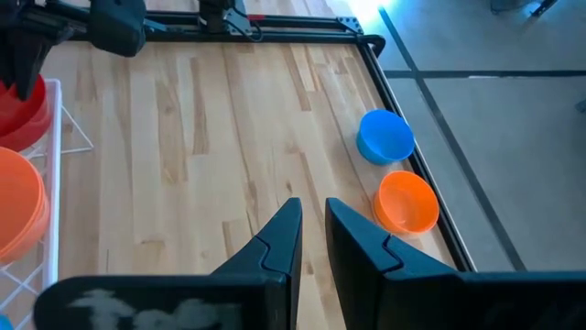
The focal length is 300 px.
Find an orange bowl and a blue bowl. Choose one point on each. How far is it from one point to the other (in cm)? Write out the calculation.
Orange bowl: pixel (406, 200), depth ≈ 58.5 cm
Blue bowl: pixel (385, 140), depth ≈ 63.8 cm
Offset in the image plane ≈ 12.3 cm
Depth offset = 63.8 − 58.5 = 5.3 cm
Straight-line distance = √(offset in the image plane² + depth offset²) = √(12.3² + 5.3²) = 13.4 cm
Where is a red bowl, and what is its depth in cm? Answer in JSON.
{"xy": [25, 129], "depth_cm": 31.1}
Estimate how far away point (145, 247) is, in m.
0.445
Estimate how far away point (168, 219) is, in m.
0.471
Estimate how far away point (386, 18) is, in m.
2.477
